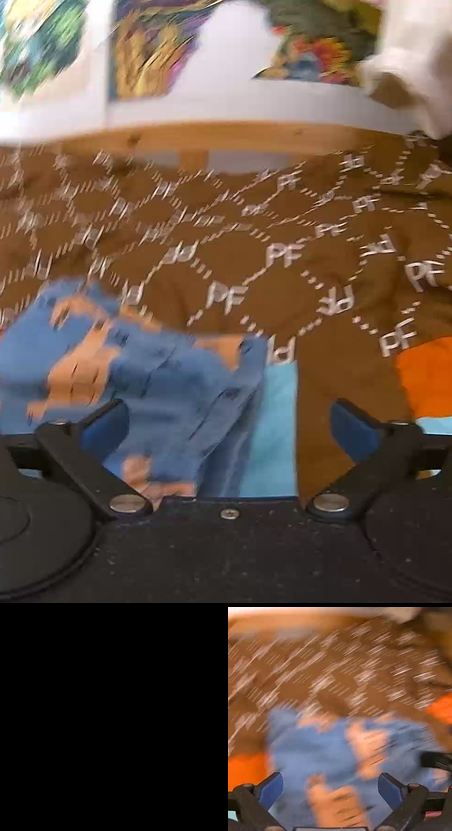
Give me the range from the camera to the blue pants at <328, 753>.
A) 21.2 centimeters
B) 11.1 centimeters
A
Looking at this photo, what's the depth of the point at <257, 734>?
A) 26.4 centimeters
B) 50.1 centimeters
C) 95.0 centimeters
A
Calculate the distance from the point at <344, 788> to the blue pants at <328, 753>.
A) 4.5 centimeters
B) 6.7 centimeters
A
Work out which of the point at <246, 745> and the point at <348, 776> is closer to the camera.
A) the point at <246, 745>
B) the point at <348, 776>
B
what is distance of the point at <344, 788> to the camera
A) 18.3 centimeters
B) 11.5 centimeters
A
